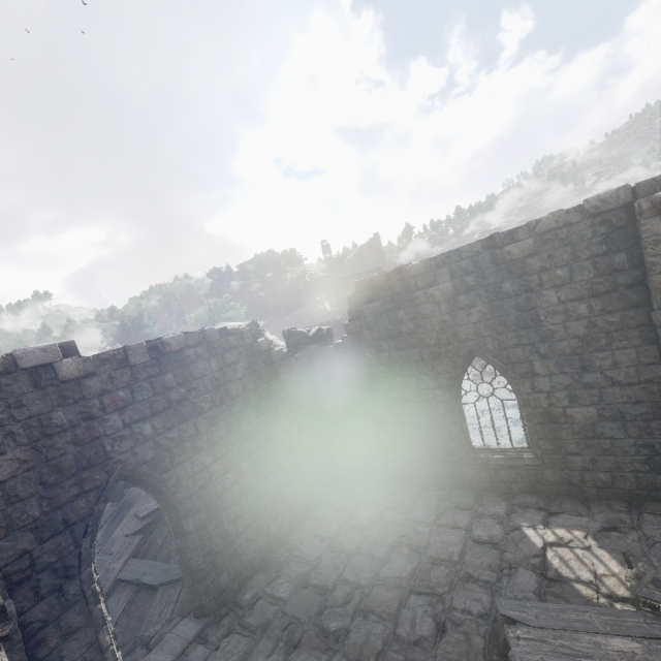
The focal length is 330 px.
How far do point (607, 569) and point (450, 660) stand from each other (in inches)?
137

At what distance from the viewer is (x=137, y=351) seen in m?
7.28

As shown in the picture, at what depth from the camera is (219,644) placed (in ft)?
22.8

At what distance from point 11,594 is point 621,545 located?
11.0m

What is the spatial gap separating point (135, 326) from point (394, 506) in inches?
2851

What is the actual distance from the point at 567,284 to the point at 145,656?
40.6ft

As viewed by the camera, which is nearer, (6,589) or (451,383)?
(6,589)

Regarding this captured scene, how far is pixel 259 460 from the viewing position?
31.0 ft

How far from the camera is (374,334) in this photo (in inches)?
411

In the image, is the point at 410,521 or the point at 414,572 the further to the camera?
the point at 410,521

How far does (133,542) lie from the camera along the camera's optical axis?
10688mm

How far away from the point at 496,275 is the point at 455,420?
426 cm

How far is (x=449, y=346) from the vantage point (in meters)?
9.16

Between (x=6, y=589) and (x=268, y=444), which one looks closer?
(x=6, y=589)

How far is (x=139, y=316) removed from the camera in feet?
223

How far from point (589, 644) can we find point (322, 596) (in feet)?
16.4

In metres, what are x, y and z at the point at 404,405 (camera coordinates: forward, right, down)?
(10.38, 2.32, 2.35)

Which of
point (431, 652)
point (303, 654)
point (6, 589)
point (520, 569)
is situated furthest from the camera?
point (520, 569)

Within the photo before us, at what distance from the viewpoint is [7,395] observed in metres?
5.61

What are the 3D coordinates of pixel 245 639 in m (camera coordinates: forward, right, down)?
(6.93, -1.79, 6.49)

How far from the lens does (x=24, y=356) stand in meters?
5.80

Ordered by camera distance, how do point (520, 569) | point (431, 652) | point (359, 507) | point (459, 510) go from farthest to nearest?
point (359, 507) > point (459, 510) > point (520, 569) > point (431, 652)

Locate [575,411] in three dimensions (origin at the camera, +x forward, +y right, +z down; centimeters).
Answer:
(787, 584, 193)
